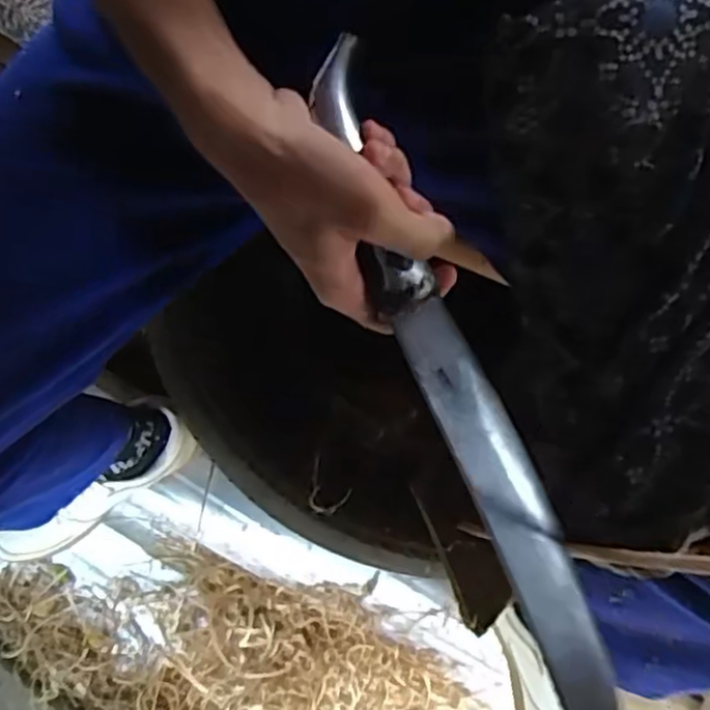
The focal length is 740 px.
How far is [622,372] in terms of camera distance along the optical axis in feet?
1.26

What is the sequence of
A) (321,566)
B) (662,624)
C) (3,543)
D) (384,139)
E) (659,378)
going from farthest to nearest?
(321,566)
(3,543)
(662,624)
(659,378)
(384,139)

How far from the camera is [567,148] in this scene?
1.156ft

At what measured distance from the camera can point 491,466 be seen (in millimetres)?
382

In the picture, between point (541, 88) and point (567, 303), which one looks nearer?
point (541, 88)

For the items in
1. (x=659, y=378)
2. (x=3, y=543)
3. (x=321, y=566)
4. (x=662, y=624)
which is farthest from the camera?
(x=321, y=566)

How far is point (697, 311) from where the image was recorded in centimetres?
36.2

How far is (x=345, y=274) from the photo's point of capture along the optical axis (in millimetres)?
343

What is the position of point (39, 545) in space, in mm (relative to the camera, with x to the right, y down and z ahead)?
(-364, 220, 825)

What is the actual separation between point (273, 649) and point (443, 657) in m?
0.21

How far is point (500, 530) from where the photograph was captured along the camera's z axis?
384mm

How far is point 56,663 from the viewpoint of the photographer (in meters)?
0.93

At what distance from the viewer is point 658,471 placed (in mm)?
392

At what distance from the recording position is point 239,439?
63.9 cm

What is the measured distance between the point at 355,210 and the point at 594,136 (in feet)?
0.39

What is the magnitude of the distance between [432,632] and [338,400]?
38.3 centimetres

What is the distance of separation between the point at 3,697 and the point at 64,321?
729 mm

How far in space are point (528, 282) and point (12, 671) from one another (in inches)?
34.01

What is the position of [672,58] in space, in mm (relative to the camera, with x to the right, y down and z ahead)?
(142, -134, 344)

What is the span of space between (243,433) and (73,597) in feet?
1.61

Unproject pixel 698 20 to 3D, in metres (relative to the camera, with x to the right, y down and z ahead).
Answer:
(0.154, -0.152, 0.346)

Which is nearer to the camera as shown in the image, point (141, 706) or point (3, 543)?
point (3, 543)

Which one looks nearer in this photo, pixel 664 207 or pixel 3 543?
pixel 664 207
